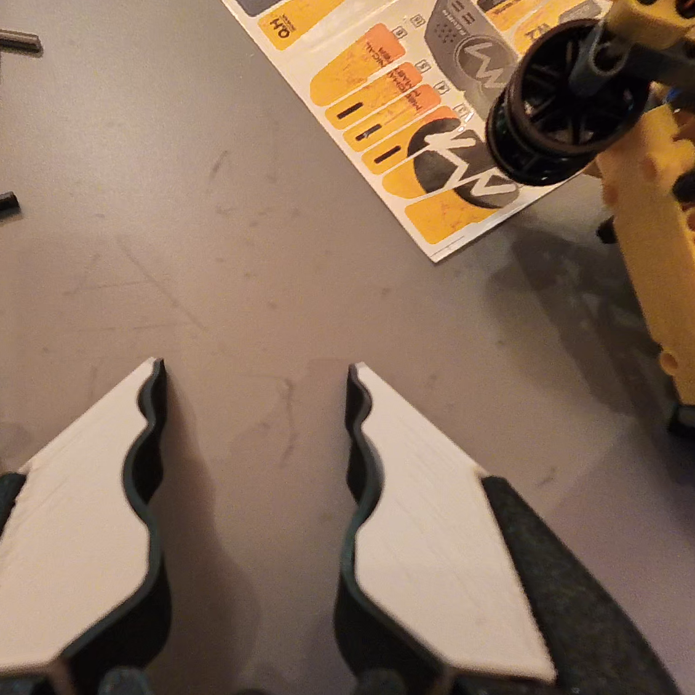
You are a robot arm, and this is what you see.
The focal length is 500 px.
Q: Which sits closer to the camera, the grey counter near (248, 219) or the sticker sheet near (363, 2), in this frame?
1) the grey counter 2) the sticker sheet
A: 1
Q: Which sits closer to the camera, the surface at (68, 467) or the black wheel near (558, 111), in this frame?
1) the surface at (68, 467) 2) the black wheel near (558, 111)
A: 1
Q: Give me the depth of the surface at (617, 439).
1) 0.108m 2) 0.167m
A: 2
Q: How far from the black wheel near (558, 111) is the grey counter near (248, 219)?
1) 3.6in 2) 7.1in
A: 1
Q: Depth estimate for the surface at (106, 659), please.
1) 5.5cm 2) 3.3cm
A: 1
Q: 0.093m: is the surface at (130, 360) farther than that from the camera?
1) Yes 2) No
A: 1
